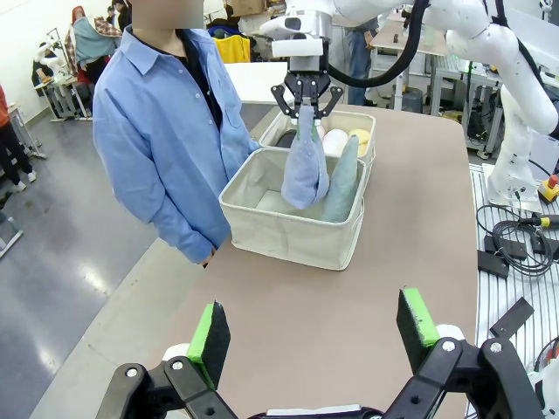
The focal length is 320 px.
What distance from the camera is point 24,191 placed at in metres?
2.823

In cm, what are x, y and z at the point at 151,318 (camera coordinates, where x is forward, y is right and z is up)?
(158.9, -70.0, -58.3)

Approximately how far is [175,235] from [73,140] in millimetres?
3828

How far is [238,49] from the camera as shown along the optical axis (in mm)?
3046

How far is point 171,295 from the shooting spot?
1692mm

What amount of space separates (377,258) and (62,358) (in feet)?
6.077

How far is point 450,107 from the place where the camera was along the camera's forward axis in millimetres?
2744

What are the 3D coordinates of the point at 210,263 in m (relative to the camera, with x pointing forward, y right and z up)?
(0.709, -0.154, -0.116)

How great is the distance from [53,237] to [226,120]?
7.740ft

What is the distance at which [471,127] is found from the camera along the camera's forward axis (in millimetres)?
2406

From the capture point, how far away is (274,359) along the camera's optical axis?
534mm

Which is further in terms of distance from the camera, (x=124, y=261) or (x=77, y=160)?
(x=77, y=160)

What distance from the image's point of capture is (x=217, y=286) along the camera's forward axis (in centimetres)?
66.4

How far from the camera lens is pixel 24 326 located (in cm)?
159.0

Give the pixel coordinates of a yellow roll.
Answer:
(362,139)

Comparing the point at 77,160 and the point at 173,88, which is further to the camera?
the point at 77,160

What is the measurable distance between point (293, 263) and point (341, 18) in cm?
51.1

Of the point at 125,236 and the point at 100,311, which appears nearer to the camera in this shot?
the point at 100,311
